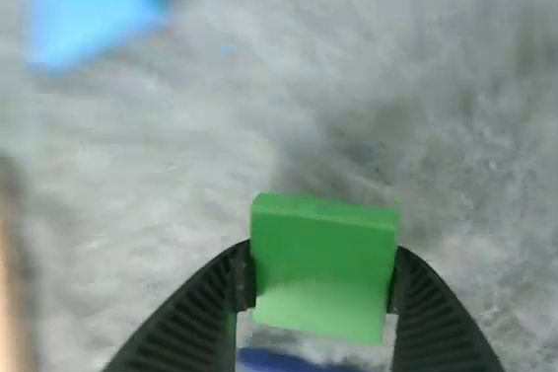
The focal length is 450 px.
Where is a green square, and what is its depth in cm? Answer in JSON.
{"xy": [324, 262], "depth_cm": 11.3}
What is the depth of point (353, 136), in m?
0.121
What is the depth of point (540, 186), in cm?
12.5
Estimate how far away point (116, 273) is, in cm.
14.4
